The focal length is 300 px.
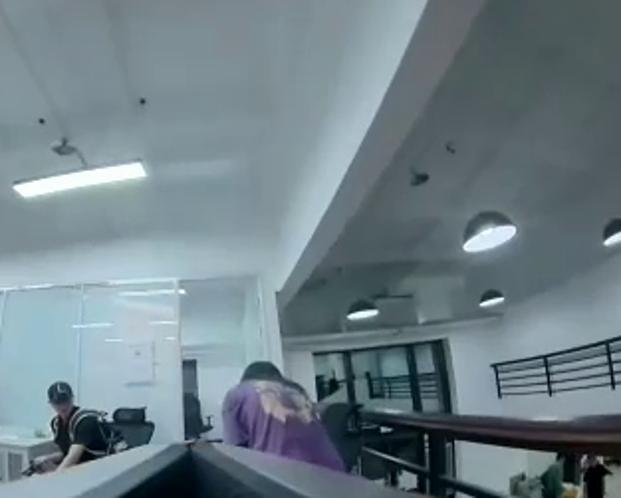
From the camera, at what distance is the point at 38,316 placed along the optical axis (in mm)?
2442

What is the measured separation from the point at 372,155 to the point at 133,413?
2.631 meters

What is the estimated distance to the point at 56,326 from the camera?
97.57 inches

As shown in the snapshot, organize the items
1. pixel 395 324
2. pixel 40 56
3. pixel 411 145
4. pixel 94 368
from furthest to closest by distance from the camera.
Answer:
pixel 395 324, pixel 411 145, pixel 94 368, pixel 40 56

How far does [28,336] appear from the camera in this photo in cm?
230.9

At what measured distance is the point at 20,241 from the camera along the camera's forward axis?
272.3cm

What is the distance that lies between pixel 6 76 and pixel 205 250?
2805 mm

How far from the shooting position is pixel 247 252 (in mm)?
3484

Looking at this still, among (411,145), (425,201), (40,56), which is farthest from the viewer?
(425,201)

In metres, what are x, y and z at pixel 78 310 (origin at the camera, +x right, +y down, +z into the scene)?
(-2.576, 0.650, 2.643)

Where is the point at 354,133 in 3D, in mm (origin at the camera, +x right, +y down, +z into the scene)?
(229, -556, 1534)

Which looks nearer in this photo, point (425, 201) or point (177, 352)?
point (177, 352)

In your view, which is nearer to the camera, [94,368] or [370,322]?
[94,368]

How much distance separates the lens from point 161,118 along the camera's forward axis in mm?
2799

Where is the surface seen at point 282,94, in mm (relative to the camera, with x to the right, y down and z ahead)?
(-176, -1394, 2688)

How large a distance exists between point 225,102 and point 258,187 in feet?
3.927

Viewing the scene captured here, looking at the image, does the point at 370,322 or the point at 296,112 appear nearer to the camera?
the point at 296,112

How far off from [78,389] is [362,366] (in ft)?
19.895

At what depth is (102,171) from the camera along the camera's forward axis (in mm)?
2025

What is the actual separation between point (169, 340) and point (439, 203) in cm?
394.4

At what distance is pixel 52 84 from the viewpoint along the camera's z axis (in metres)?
1.981

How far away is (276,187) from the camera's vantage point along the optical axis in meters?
3.234

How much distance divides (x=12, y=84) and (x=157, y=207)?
84.59 inches
